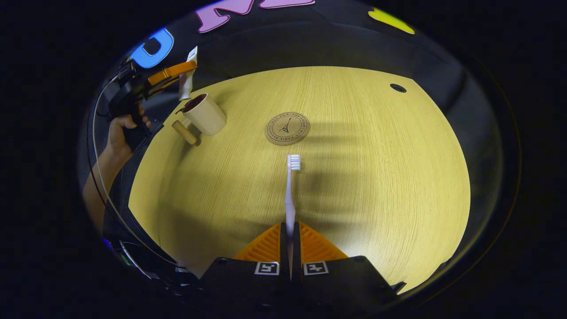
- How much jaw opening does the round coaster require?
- The round coaster measures 9.1 centimetres across.
